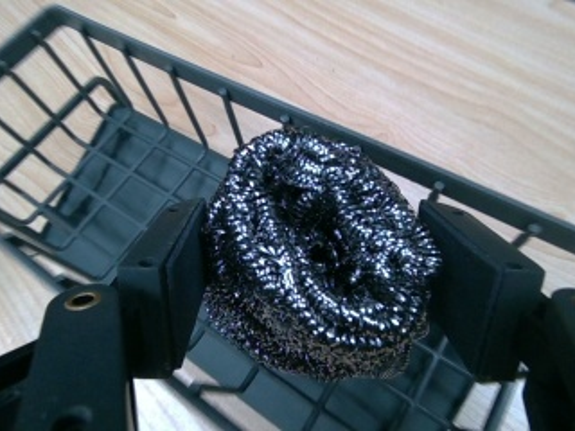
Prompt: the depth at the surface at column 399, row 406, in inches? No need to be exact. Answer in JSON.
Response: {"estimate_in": 6}

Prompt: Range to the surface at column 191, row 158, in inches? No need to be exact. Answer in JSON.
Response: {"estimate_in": 8}

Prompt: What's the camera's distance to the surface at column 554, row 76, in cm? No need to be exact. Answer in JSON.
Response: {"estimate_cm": 25}

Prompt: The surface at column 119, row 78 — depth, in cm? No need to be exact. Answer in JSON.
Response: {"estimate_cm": 29}

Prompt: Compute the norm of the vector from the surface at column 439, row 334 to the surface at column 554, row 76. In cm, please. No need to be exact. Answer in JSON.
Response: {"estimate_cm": 20}

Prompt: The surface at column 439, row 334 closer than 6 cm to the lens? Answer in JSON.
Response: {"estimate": false}

